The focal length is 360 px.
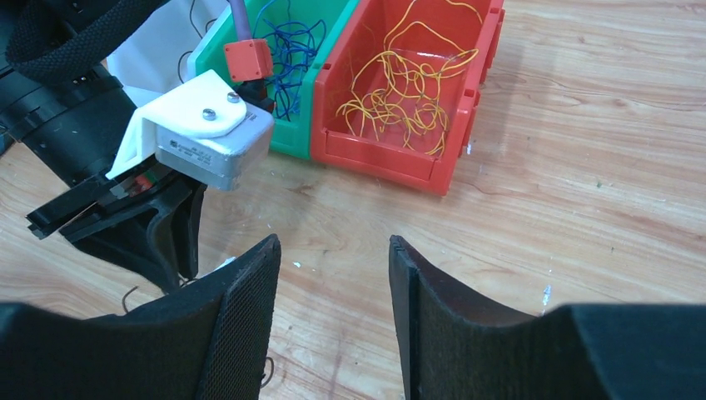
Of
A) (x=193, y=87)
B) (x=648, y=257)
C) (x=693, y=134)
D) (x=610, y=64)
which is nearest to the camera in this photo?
(x=193, y=87)

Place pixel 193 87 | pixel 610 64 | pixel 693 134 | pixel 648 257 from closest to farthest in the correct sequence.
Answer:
pixel 193 87 < pixel 648 257 < pixel 693 134 < pixel 610 64

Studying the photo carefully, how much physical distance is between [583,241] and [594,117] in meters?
0.120

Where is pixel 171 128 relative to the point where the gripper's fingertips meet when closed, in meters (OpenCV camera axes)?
(-0.070, -0.049, 0.002)

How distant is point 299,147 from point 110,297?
0.217 m

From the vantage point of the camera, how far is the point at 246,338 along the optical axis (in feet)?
0.317

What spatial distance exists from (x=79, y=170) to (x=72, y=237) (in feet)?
0.165

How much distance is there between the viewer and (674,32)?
33.9cm

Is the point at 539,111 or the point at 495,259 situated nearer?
the point at 495,259

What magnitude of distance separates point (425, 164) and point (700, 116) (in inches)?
9.45

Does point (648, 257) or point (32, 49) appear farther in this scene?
point (648, 257)

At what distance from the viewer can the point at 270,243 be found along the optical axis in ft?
0.431

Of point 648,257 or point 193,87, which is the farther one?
point 648,257

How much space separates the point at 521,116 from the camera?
1.074 ft

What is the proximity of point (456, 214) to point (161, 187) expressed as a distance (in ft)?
0.715

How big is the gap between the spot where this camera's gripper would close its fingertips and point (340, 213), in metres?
0.166

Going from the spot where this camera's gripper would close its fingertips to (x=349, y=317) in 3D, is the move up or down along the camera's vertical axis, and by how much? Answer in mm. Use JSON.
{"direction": "down", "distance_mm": 72}

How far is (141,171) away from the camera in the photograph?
17.6 cm

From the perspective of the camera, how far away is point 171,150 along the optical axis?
160 millimetres

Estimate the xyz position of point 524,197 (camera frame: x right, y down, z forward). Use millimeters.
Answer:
(144, -1, 292)

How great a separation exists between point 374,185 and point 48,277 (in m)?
0.323

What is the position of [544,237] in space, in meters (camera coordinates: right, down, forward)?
(0.150, 0.031, 0.274)

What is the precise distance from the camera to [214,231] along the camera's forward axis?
0.330 meters

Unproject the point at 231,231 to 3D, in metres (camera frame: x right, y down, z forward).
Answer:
(-0.109, 0.030, 0.327)

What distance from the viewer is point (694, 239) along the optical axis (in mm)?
255

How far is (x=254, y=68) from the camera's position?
180 mm

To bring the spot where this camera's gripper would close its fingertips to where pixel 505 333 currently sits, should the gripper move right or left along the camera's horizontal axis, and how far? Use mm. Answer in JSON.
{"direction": "right", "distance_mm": 25}
